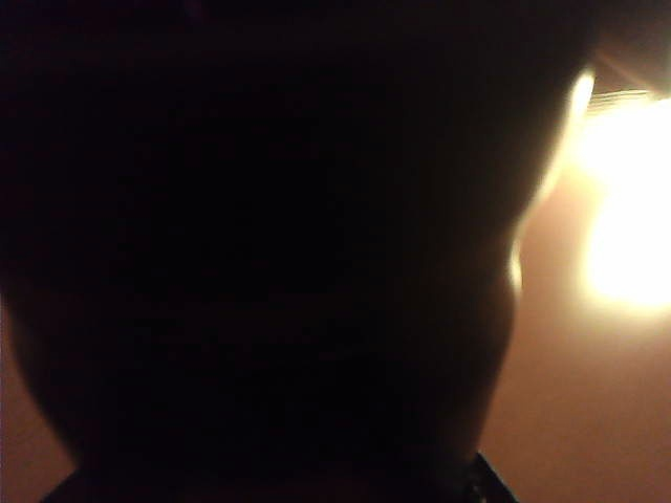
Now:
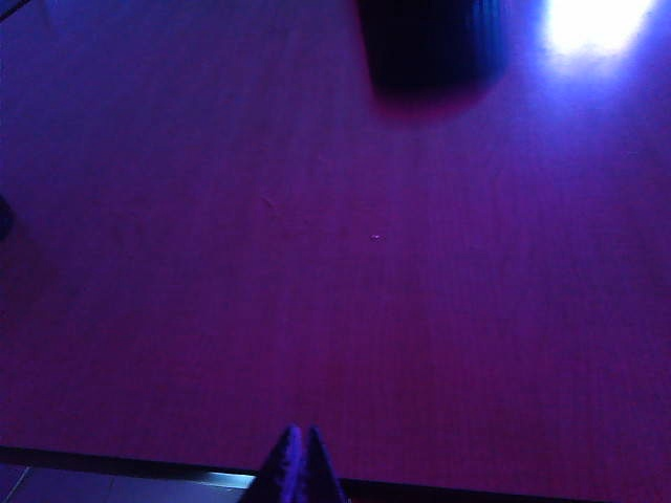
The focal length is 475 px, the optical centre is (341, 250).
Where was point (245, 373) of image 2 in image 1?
out of view
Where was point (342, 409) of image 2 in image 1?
out of view
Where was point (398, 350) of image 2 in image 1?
out of view
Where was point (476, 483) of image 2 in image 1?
out of view
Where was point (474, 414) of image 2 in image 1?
out of view
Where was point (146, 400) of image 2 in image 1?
out of view
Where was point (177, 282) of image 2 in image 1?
out of view
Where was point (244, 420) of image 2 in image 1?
out of view
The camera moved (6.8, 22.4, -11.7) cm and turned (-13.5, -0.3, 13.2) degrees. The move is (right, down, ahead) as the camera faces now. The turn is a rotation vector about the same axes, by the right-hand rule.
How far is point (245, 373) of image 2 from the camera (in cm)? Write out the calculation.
In image 1: out of view, so can't triangulate
Depth: about 26.8 cm
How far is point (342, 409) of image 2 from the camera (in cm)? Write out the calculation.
In image 1: out of view, so can't triangulate
Depth: about 24.7 cm
